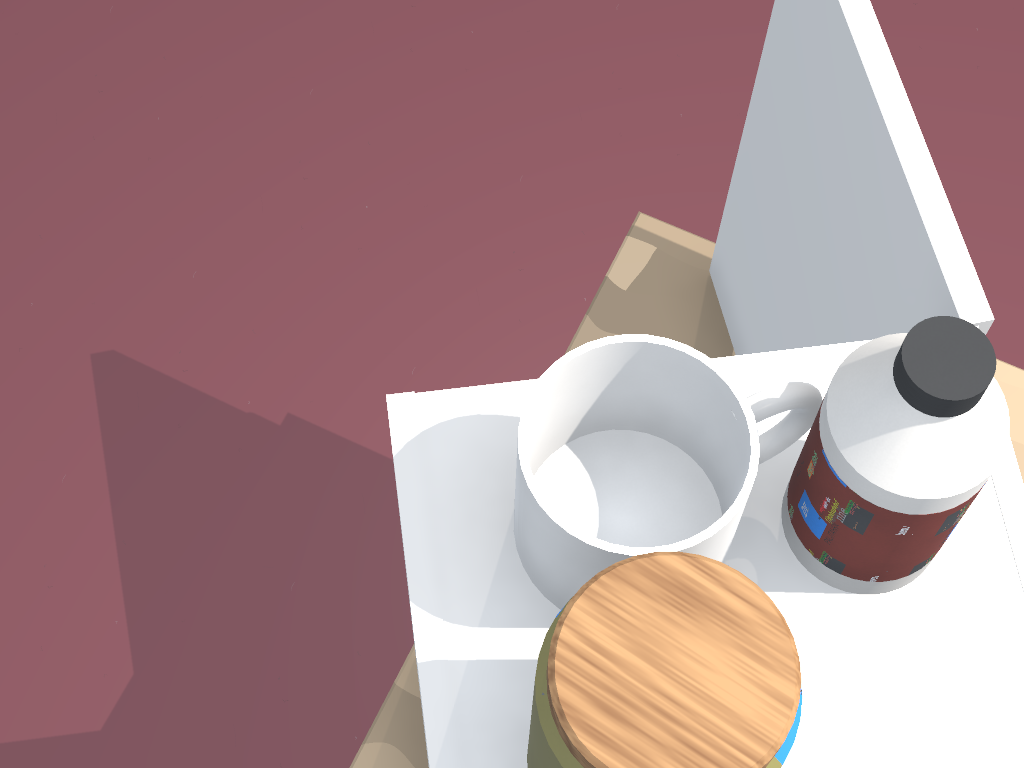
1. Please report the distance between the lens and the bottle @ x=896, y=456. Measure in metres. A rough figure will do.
0.57 m.
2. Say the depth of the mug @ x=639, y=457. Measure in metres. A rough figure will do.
0.68 m.
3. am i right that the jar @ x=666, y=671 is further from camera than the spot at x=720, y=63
No.
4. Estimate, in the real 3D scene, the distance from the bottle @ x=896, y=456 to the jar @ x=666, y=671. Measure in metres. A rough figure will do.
0.11 m.
